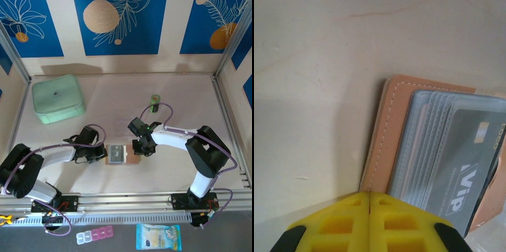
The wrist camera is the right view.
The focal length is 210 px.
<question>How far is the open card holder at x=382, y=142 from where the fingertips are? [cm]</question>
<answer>3.2 cm.</answer>
